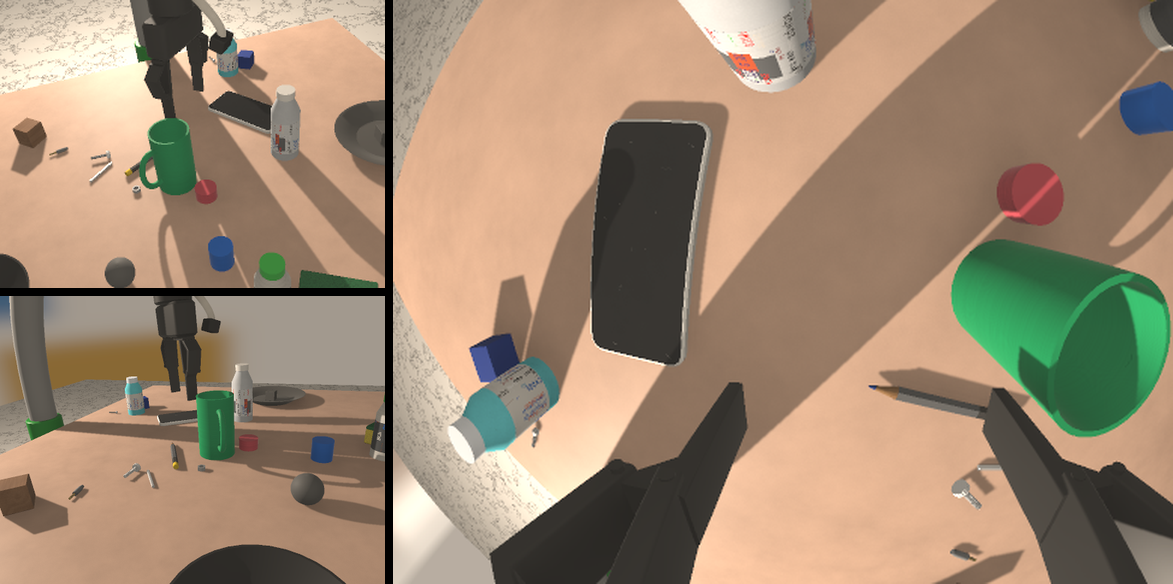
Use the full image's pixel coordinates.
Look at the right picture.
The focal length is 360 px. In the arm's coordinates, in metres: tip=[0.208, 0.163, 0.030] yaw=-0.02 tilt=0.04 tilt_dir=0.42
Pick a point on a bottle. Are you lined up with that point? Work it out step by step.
Bottle: pixel (753, 21)
Going straight down, the gripper lands at: (854, 328)
Offset right in the image ≈ -0.044 m
Offset up in the image ≈ 0.143 m
Image right, in the arm's axes = (cos(yaw), sin(yaw)) = (cos(-0.02), sin(-0.02)) = (1.000, -0.020)
Image up, in the arm's axes = (-sin(yaw), cos(yaw)) = (0.020, 1.000)
Move = offset right × image right + offset up × image up = -0.044 × (1.000, -0.020) + 0.143 × (0.020, 1.000) = (-0.041, 0.144) m
New position = tip + move = (0.208, 0.163) + (-0.041, 0.144) = (0.167, 0.307) m
Distance to move = √((-0.041)² + 0.144²) = 0.150 m
Lined up (within 0.02 m)? 0.150 ≥ 0.02, so no
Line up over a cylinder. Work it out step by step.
Cylinder: pixel (1030, 194)
Going straight down, the gripper lands at: (854, 328)
Offset right in the image ≈ 0.097 m
Offset up in the image ≈ 0.087 m
Image right, in the arm's axes = (cos(yaw), sin(yaw)) = (cos(-0.02), sin(-0.02)) = (1.000, -0.020)
Image up, in the arm's axes = (-sin(yaw), cos(yaw)) = (0.020, 1.000)
Move = offset right × image right + offset up × image up = 0.097 × (1.000, -0.020) + 0.087 × (0.020, 1.000) = (0.099, 0.085) m
New position = tip + move = (0.208, 0.163) + (0.099, 0.085) = (0.307, 0.248) m
Distance to move = √(0.099² + 0.085²) = 0.130 m
Lined up before the move (within 0.02 m)? 0.130 ≥ 0.02, so no
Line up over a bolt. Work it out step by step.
Bolt: pixel (961, 490)
Going straight down, the gripper lands at: (854, 328)
Offset right in the image ≈ 0.088 m
Offset up in the image ≈ -0.128 m
Image right, in the arm's axes = (cos(yaw), sin(yaw)) = (cos(-0.02), sin(-0.02)) = (1.000, -0.020)
Image up, in the arm's axes = (-sin(yaw), cos(yaw)) = (0.020, 1.000)
Move = offset right × image right + offset up × image up = 0.088 × (1.000, -0.020) + (-0.128) × (0.020, 1.000) = (0.085, -0.130) m
New position = tip + move = (0.208, 0.163) + (0.085, -0.130) = (0.293, 0.033) m
Distance to move = √(0.085² + (-0.130)²) = 0.155 m
Lined up before the move (within 0.02 m)? 0.155 ≥ 0.02, so no
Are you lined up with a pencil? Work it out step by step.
Pencil: pixel (932, 400)
Going straight down, the gripper lands at: (854, 328)
Offset right in the image ≈ 0.052 m
Offset up in the image ≈ -0.047 m
Image right, in the arm's axes = (cos(yaw), sin(yaw)) = (cos(-0.02), sin(-0.02)) = (1.000, -0.020)
Image up, in the arm's axes = (-sin(yaw), cos(yaw)) = (0.020, 1.000)
Move = offset right × image right + offset up × image up = 0.052 × (1.000, -0.020) + (-0.047) × (0.020, 1.000) = (0.051, -0.048) m
New position = tip + move = (0.208, 0.163) + (0.051, -0.048) = (0.259, 0.115) m
Distance to move = √(0.051² + (-0.048)²) = 0.070 m
Lined up (within 0.02 m)? 0.070 ≥ 0.02, so no
